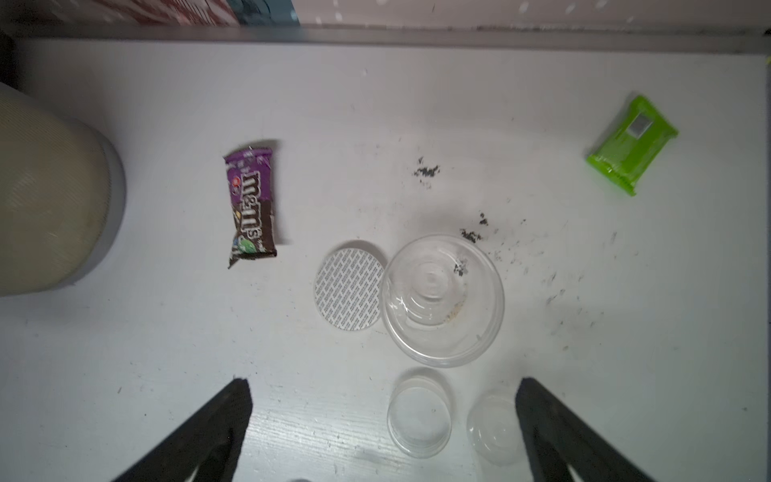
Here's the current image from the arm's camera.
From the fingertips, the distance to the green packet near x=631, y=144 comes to 333mm.
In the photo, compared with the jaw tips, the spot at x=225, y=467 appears lower.
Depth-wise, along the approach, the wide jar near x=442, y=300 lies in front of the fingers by 170mm.
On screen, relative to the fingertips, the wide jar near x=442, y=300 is higher.
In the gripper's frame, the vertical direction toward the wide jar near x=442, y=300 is down.
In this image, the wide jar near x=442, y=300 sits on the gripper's right.
